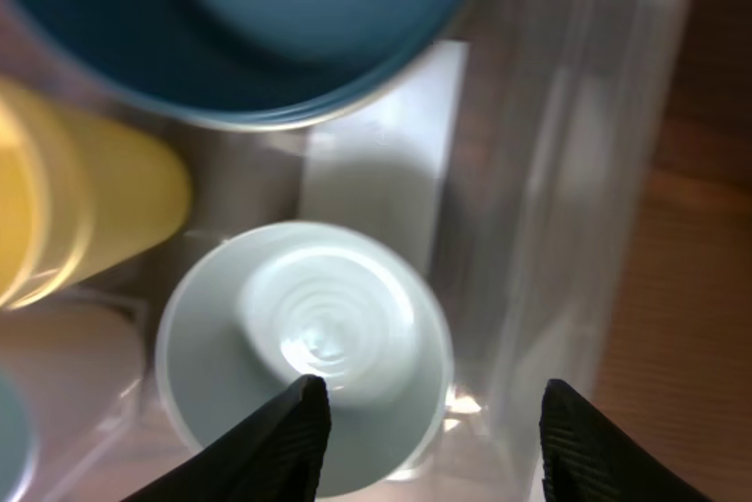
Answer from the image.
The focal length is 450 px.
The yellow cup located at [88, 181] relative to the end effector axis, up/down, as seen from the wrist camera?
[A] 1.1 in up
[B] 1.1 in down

[A] 1.1 in up

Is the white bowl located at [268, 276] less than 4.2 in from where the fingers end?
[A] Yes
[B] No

[B] No

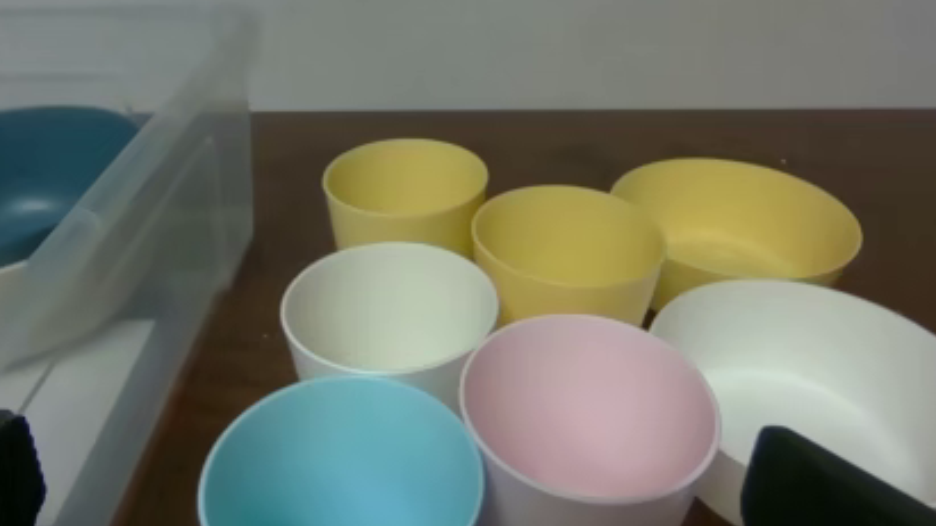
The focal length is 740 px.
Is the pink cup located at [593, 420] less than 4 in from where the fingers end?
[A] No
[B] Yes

[A] No

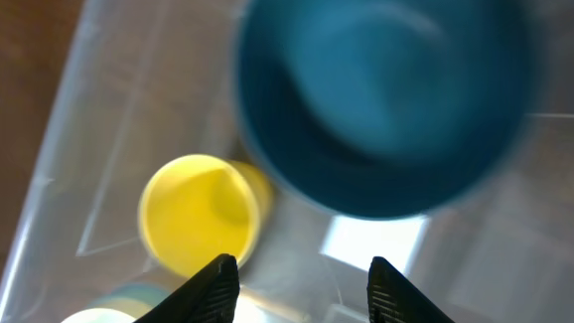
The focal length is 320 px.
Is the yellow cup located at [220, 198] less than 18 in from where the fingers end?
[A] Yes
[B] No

[A] Yes

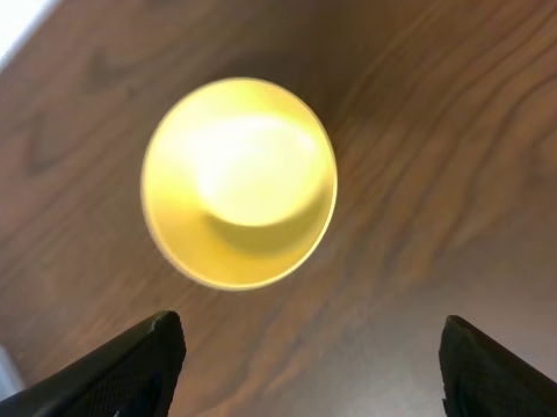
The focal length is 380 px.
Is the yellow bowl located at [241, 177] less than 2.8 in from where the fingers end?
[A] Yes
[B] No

[B] No

